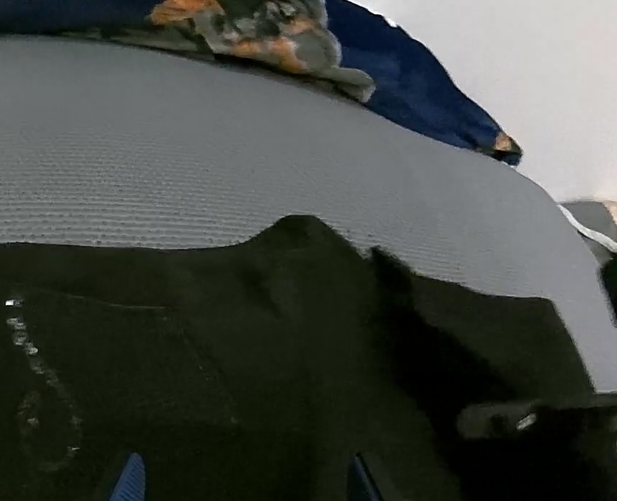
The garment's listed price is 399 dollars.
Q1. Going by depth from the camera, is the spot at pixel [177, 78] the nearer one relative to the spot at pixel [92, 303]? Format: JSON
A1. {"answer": false}

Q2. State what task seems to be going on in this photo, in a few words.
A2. handling or laying out dark clothing

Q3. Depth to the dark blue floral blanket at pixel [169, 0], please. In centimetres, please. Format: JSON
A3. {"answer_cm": 40.9}

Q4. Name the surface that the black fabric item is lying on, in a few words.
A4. a grey, textured padded surface

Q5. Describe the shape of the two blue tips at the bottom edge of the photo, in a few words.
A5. narrow and pointed

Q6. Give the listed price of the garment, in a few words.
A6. 399 dollars

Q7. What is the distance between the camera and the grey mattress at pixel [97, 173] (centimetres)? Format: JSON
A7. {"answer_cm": 26.8}

